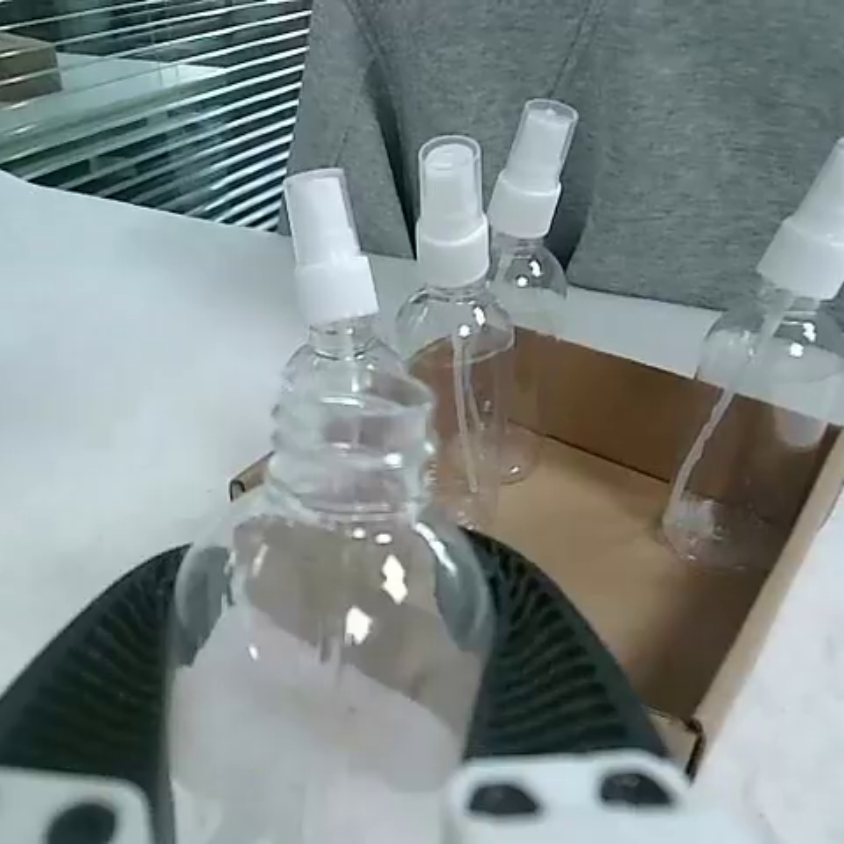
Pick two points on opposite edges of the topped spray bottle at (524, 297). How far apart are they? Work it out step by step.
True size ≈ 15.0 cm
Edge pixels: (513, 481), (536, 100)
Size in pixels = sqrt((536 - 513)^2 + (481 - 100)^2) = 382 px
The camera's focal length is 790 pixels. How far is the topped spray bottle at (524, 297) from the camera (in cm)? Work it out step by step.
Distance from the camera = focal length * true size / size in pixels = 790 * 15.0 / 382 = 31.0 cm
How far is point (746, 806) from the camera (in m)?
0.22
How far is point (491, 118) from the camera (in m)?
0.45
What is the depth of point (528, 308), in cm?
31.0
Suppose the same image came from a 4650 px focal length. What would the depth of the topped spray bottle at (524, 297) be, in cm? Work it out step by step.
Distance from the camera = focal length * true size / size in pixels = 4650 * 15.0 / 382 = 182.6 cm
